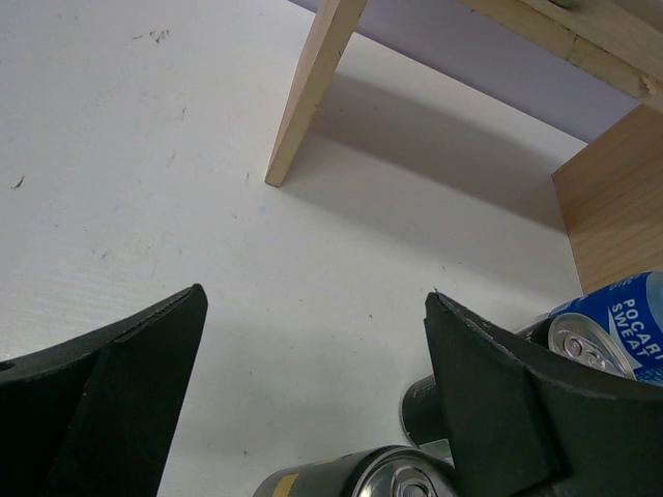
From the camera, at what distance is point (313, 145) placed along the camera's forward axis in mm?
414

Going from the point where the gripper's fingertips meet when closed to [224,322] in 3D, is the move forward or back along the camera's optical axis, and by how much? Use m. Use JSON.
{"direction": "forward", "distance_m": 0.141}

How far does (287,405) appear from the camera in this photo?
27.9 centimetres

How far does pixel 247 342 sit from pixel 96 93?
0.822 ft

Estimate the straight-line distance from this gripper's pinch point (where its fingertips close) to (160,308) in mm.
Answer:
53

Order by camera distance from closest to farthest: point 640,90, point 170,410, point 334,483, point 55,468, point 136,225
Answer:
point 55,468, point 170,410, point 334,483, point 640,90, point 136,225

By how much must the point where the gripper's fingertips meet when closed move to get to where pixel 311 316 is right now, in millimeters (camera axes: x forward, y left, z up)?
(170, 9, -33)

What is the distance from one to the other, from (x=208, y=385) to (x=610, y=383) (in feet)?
0.800

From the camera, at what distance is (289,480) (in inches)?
7.72

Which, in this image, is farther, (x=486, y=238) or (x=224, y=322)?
(x=486, y=238)

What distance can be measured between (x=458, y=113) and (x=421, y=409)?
421mm

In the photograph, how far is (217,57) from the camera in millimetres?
423

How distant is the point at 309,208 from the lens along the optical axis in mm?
372

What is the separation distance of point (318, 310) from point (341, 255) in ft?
0.194

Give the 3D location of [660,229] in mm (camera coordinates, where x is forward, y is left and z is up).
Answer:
(408, -336, 22)

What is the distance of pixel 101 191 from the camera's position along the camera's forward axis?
0.303 metres

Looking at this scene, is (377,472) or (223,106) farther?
(223,106)

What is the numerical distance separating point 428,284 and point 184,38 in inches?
13.91

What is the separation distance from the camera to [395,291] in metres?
0.364

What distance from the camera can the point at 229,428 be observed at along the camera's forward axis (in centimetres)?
25.8

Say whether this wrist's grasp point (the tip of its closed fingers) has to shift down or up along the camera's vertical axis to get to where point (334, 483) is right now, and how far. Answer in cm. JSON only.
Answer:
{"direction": "down", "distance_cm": 6.6}

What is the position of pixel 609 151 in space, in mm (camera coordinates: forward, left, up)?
(491, -343, 122)

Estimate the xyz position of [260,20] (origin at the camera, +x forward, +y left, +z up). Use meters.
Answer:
(0.484, 0.083, 0.278)

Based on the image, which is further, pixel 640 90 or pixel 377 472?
pixel 640 90

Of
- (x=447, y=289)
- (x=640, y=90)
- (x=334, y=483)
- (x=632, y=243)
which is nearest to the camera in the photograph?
(x=334, y=483)

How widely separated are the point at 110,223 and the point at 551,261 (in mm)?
459

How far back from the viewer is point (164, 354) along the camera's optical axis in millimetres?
114
